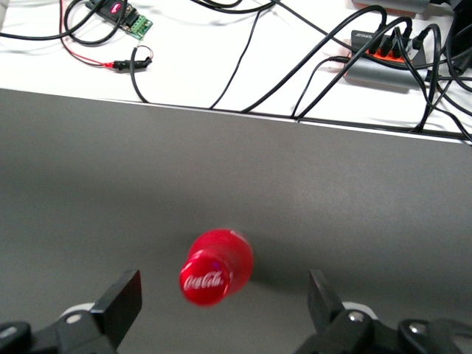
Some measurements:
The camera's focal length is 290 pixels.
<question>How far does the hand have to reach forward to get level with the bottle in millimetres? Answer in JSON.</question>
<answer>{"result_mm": 28}</answer>
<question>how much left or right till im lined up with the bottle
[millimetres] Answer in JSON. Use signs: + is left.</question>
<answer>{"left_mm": 5}</answer>
